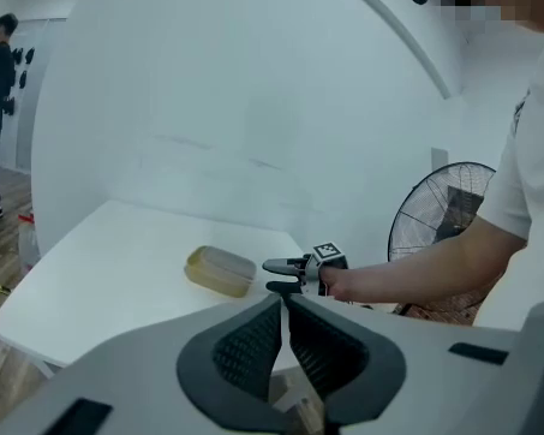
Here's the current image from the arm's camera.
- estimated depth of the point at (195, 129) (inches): 23.9
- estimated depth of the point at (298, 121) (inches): 27.8
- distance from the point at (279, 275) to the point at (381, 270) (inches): 12.6
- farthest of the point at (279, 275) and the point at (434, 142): point at (434, 142)
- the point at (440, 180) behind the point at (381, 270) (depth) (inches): 11.6
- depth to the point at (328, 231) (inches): 39.0
